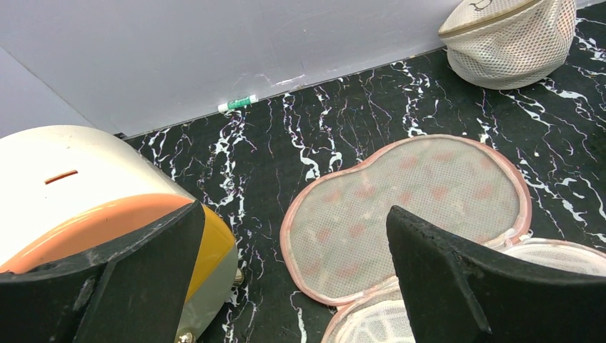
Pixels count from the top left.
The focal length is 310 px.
* **forward reach from the fingertips to the laundry bag at <506, 37>:** 33.4 cm
* **left or right from the fingertips to the laundry bag at <506, 37>:** Right
